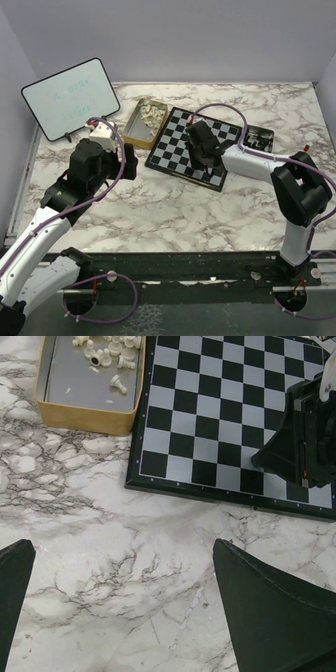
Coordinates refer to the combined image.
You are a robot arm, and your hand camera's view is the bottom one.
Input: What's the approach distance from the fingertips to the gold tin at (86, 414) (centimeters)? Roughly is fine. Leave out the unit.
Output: 22
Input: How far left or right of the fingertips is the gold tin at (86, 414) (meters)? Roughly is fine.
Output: left: 0.05
